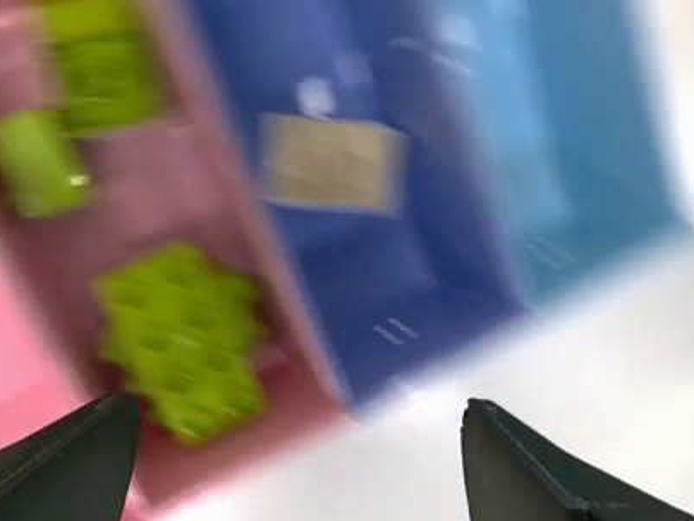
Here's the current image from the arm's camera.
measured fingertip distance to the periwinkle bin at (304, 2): 0.18 m
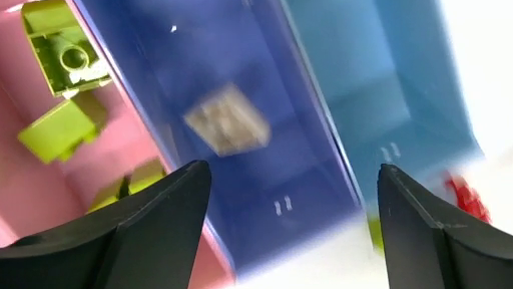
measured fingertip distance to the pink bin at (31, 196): 0.14 m
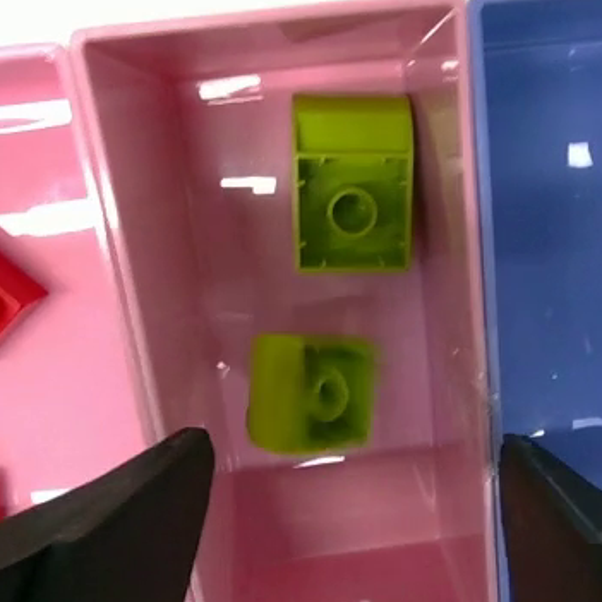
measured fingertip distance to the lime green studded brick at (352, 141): 0.08 m
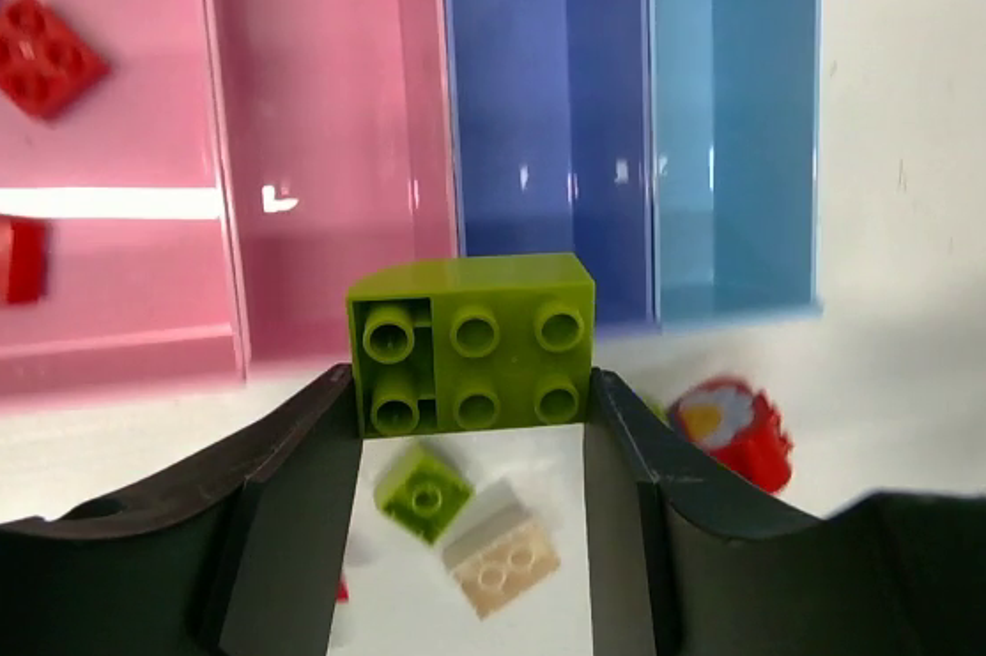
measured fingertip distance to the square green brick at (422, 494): 0.17 m
